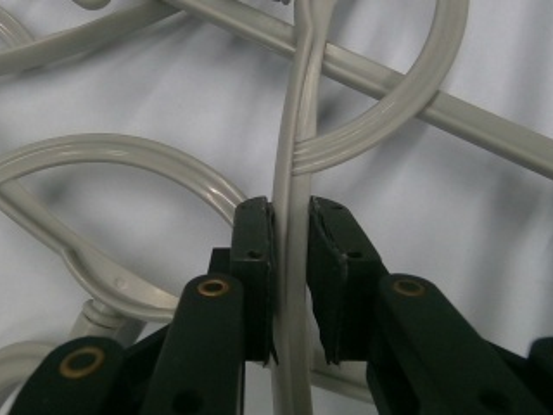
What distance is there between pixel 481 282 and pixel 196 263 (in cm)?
9.4

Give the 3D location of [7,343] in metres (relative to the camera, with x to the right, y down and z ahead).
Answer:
(-0.093, 0.047, 0.123)

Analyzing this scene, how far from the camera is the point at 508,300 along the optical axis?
12.5 centimetres

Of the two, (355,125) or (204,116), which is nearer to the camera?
(355,125)

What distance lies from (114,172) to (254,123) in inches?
2.17

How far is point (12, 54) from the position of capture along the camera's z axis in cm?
13.5

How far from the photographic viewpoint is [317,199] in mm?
98

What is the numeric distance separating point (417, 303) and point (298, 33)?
72 mm

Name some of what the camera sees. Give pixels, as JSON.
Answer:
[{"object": "thin upright hanger bar", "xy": [294, 147]}]

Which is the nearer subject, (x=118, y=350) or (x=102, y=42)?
(x=118, y=350)

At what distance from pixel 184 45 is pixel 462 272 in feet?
0.429

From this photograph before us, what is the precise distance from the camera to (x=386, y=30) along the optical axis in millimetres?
146

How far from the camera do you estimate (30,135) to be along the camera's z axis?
139mm

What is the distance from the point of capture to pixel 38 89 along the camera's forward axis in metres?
0.143

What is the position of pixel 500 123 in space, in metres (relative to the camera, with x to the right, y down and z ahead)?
(0.057, -0.021, 0.099)

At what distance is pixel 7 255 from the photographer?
0.129m

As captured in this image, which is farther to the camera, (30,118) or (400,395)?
(30,118)

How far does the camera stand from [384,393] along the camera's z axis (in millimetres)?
68
